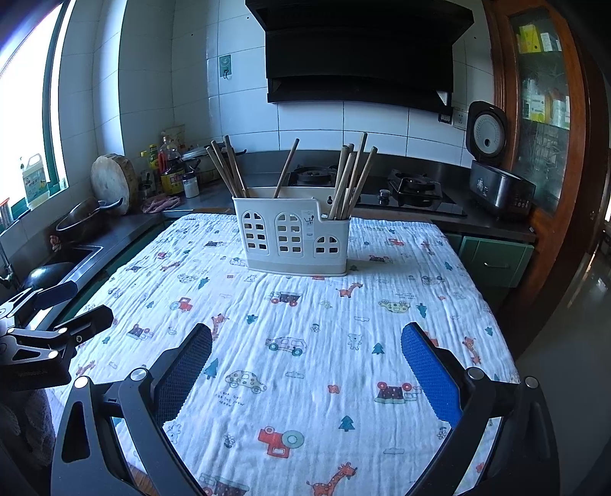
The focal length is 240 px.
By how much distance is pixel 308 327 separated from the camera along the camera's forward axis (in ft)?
1.041

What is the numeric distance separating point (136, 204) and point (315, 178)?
78.6 cm

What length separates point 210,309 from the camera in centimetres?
34.9

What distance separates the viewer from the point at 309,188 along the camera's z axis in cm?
39.6

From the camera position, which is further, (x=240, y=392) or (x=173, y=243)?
(x=173, y=243)

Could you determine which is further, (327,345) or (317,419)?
(327,345)

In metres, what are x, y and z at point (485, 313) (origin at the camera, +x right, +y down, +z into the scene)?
(0.305, 0.091, 0.304)

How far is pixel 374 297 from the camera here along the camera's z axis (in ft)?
1.180

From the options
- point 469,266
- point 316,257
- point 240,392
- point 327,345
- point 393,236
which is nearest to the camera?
point 240,392

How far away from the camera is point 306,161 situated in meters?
1.130

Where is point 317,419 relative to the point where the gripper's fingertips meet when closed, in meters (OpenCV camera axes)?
(0.013, 0.131, 0.076)

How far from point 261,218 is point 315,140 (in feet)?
2.943

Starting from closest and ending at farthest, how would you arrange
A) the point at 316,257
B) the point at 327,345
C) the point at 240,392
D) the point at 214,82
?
the point at 240,392, the point at 327,345, the point at 316,257, the point at 214,82

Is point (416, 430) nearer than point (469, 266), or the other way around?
point (416, 430)

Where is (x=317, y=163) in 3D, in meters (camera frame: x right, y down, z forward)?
(0.067, -0.489, 1.125)

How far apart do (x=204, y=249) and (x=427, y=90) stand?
1.165 meters

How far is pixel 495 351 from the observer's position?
0.242m

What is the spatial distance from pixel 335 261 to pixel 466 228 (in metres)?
0.574

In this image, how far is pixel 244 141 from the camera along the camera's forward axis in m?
1.128

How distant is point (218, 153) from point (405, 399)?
16.36 inches

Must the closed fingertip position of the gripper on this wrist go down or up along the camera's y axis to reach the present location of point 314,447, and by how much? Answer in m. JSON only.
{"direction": "down", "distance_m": 0.150}

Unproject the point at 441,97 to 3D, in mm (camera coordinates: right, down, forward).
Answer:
(660, -783, 790)

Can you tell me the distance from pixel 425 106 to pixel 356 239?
871 mm

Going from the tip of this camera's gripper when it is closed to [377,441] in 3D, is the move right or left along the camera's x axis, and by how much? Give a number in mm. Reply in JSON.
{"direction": "right", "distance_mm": 73}

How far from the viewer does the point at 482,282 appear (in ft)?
2.393

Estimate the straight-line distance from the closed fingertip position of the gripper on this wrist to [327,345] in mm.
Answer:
180

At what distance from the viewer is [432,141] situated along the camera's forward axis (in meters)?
0.968
